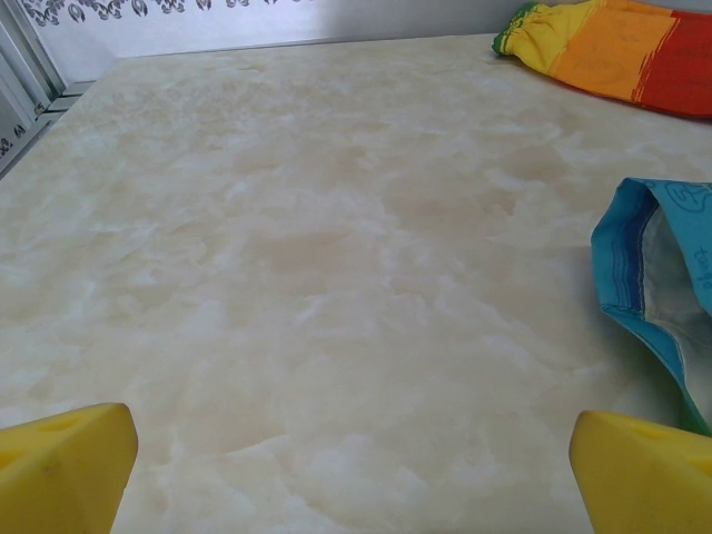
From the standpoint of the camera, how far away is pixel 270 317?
198mm

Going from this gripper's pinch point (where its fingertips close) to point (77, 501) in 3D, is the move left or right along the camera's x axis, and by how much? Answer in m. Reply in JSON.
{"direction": "left", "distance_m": 0.049}

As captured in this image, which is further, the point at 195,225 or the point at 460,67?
the point at 460,67

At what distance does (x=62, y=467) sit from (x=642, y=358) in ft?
0.619

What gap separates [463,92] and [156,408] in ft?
0.942

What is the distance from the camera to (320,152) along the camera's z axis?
0.283 m

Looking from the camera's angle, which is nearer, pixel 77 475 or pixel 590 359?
pixel 77 475

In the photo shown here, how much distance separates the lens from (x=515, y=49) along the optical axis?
1.112ft

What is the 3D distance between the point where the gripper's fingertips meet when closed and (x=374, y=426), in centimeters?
7.1

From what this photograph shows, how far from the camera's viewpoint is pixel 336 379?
17.4 centimetres

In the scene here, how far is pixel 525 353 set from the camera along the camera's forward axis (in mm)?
174

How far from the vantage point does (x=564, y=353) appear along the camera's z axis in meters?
0.173

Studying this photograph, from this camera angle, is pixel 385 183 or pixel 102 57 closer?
pixel 385 183

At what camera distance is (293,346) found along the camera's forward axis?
0.186 metres

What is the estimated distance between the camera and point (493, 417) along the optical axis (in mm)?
158

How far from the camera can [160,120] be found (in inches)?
13.09

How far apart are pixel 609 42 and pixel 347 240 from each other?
27.5 centimetres

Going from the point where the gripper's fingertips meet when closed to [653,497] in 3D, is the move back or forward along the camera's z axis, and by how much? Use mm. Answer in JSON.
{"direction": "back", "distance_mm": 23}

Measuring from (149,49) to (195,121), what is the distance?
15.6 centimetres

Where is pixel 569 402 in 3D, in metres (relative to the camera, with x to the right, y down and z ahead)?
(0.081, 0.048, 0.160)

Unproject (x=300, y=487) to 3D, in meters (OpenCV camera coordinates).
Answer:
(-0.016, 0.074, 0.148)

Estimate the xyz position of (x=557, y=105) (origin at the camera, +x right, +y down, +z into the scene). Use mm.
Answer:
(144, -114, 299)

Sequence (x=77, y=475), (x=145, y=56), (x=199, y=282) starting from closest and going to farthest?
(x=77, y=475) < (x=199, y=282) < (x=145, y=56)

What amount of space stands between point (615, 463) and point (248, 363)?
13.7cm

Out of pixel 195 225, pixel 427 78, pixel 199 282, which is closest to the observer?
pixel 199 282

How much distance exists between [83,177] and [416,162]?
0.717 feet

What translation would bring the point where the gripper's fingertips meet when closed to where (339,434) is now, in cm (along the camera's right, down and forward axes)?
(-0.4, 2.5, 6.5)
